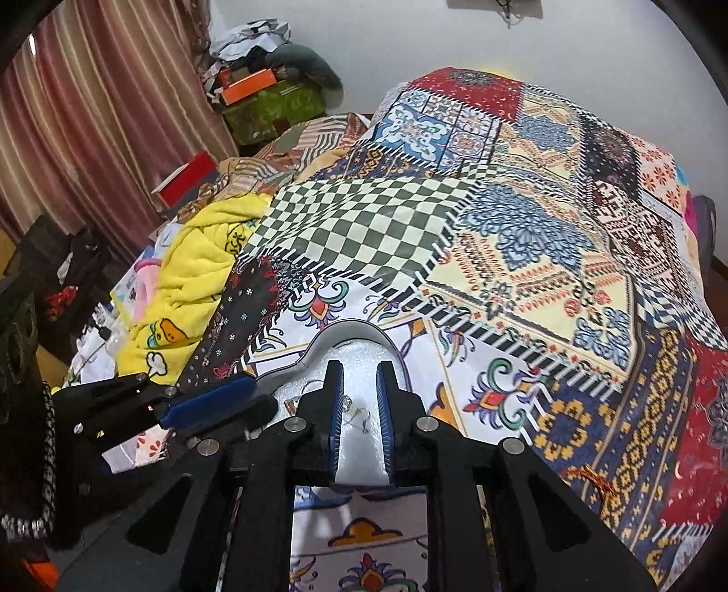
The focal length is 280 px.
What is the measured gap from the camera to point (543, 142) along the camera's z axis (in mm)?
367

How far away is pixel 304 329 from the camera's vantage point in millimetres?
206

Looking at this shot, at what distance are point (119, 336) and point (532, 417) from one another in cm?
64.9

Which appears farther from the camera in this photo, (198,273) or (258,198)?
(258,198)

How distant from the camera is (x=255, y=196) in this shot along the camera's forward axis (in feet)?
1.510

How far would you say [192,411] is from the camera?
114 millimetres

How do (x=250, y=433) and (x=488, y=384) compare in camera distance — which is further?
(x=488, y=384)

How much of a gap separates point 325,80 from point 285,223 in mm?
1445

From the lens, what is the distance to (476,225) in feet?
0.663

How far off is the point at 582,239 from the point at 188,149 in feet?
6.104

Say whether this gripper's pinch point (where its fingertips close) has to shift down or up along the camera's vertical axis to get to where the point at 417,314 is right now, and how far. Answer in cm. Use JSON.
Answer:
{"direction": "up", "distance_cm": 2.7}

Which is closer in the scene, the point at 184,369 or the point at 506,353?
the point at 506,353

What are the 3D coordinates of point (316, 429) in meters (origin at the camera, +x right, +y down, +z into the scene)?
(-0.011, 0.038, 0.078)

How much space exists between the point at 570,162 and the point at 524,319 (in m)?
0.413

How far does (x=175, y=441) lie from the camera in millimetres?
95

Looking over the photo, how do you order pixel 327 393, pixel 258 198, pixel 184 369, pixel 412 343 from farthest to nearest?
pixel 258 198, pixel 184 369, pixel 412 343, pixel 327 393

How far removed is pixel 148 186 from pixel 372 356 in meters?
1.769

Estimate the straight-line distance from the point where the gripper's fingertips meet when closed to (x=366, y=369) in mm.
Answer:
34

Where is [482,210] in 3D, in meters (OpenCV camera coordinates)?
(0.110, -0.078, 0.215)

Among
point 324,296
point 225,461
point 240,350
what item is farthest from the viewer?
point 240,350

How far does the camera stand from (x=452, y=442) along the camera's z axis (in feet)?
0.225

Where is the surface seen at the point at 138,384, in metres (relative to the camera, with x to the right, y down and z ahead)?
(-0.120, 0.046, 0.117)

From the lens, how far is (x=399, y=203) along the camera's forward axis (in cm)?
23.4

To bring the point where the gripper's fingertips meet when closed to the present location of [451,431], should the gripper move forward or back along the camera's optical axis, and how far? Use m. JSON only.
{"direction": "back", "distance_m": 0.056}

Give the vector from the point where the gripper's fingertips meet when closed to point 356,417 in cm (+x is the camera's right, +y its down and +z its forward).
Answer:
(0.0, 2.8, 1.8)

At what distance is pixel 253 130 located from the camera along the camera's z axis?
1.297 meters

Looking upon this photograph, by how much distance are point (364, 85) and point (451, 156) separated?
124.1cm
